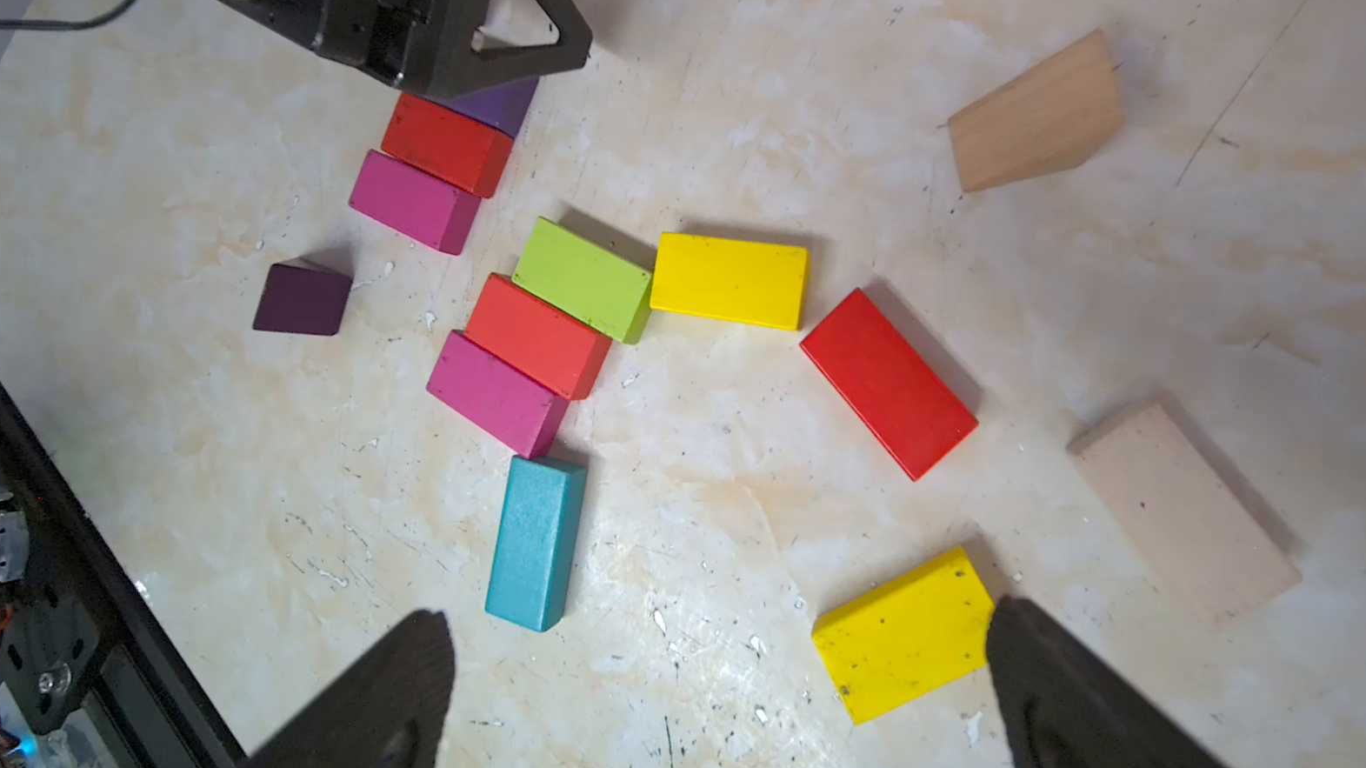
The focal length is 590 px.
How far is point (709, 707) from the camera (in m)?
0.230
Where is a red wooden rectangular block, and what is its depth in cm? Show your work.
Pixel: (434, 136)
Endpoints: (433, 175), (461, 114)
Size in the image = sqrt((461 - 433)**2 + (175 - 114)**2) = 67 px
True size ~ 3.0 cm
Depth = focal length * true size / size in the image = 590 * 3.0 / 67 = 26.4 cm
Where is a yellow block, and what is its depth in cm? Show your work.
Pixel: (903, 640)
Endpoints: (831, 676), (990, 596)
Size in the image = sqrt((990 - 831)**2 + (676 - 596)**2) = 178 px
True size ~ 6.1 cm
Depth = focal length * true size / size in the image = 590 * 6.1 / 178 = 20.2 cm
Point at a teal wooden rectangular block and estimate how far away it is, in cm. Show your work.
Pixel: (543, 484)
Endpoints: (498, 536), (573, 550)
Size in the image = sqrt((573 - 498)**2 + (550 - 536)**2) = 76 px
True size ~ 3.2 cm
Depth = focal length * true size / size in the image = 590 * 3.2 / 76 = 24.8 cm
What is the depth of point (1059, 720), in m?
0.079
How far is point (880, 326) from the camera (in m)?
0.213
